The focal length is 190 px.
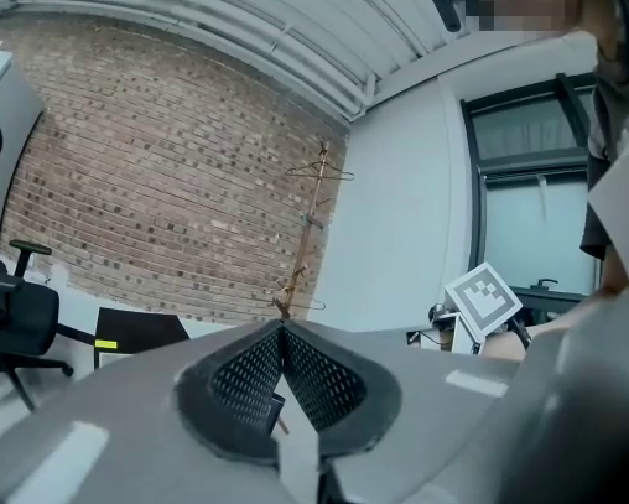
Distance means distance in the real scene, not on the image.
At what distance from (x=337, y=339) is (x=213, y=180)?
135.5 cm

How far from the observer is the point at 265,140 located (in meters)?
1.307

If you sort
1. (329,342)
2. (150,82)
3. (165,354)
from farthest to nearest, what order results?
(150,82) → (329,342) → (165,354)

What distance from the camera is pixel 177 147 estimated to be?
0.924m

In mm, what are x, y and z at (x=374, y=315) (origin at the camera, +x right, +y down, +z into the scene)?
(421, 440, 1290)

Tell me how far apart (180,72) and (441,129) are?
2.008 metres

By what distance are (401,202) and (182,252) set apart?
1.570 meters

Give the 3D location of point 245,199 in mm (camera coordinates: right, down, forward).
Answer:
(-503, -383, 1278)

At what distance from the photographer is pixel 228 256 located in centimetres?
125.2

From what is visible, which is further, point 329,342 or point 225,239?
point 225,239

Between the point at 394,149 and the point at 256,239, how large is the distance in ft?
4.467

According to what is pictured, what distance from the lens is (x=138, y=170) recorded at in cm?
79.2

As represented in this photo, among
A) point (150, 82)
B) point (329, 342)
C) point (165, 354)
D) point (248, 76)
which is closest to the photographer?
point (165, 354)

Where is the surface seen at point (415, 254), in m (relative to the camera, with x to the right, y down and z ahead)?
(0.646, 0.025, 1.165)

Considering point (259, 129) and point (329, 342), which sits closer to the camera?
point (329, 342)

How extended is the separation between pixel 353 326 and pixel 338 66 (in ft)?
7.756

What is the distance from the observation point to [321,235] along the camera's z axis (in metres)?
1.754

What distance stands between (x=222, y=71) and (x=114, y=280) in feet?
5.866

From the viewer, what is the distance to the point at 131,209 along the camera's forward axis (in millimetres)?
812

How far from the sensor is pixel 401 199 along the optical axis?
1.305 metres

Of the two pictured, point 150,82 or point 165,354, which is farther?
point 150,82

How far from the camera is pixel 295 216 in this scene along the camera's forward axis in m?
1.557

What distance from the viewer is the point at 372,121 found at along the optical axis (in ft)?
5.398
